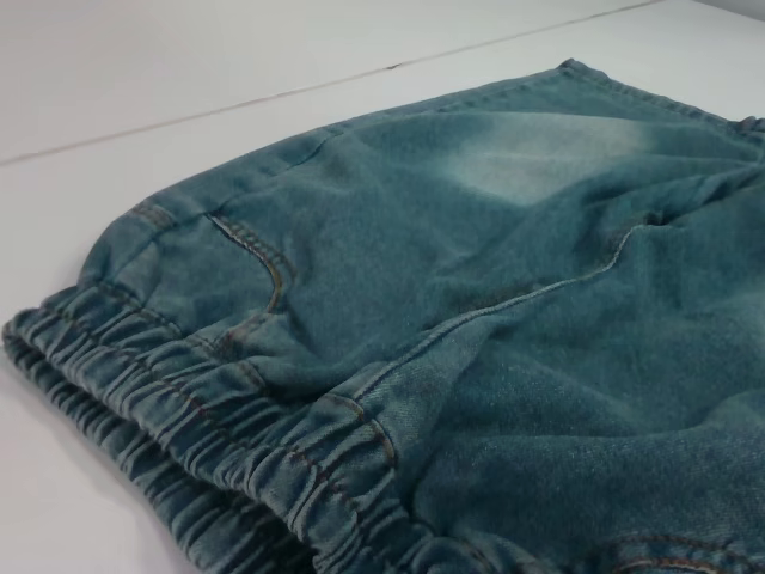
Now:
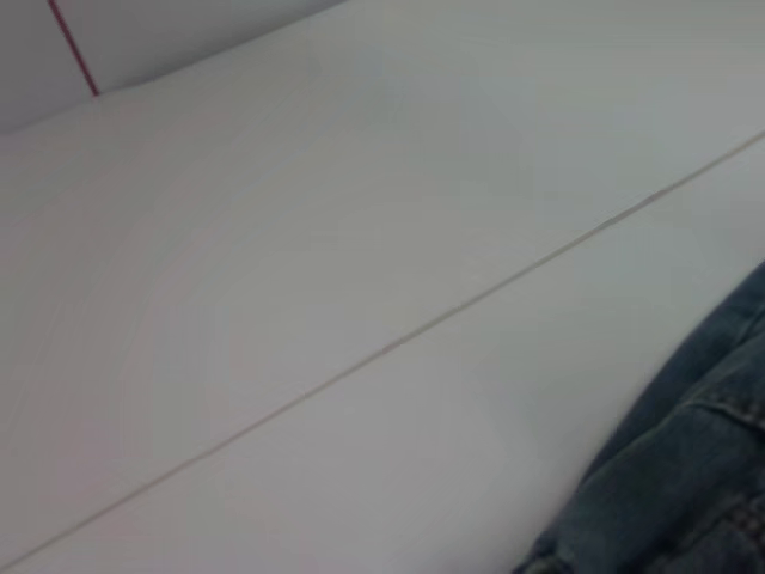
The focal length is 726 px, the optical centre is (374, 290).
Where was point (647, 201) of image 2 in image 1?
[278, 92]
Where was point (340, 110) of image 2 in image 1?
out of view
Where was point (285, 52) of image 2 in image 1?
out of view
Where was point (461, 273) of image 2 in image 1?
[106, 114]
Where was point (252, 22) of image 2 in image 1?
out of view
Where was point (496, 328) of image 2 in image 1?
[128, 153]
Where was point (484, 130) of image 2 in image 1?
[155, 24]
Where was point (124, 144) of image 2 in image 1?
out of view
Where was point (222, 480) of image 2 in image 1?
out of view
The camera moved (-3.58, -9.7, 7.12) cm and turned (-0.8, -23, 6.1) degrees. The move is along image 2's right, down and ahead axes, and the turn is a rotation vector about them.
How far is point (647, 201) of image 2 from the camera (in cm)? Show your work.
Same point in image 1: (278, 92)
Lens distortion: small
Without the rotation = (278, 92) rotated by (0.8, 23, -6.1) degrees = (552, 72)
Shift in y = 72 - 201 = -129 px
Pixels from centre = 72 - 290 = -218 px
Depth = (focal length × move down - pixels from centre × move ahead) / shift = (726 × (-9.7) - (-218) × 7.12) / (-129) = (-7042.2 - (-1552.16)) / (-129) = -5490.04 / (-129) = 42.6 cm
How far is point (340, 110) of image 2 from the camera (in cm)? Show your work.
Same point in image 1: out of view, so can't triangulate
Estimated depth ≈ 63.6 cm
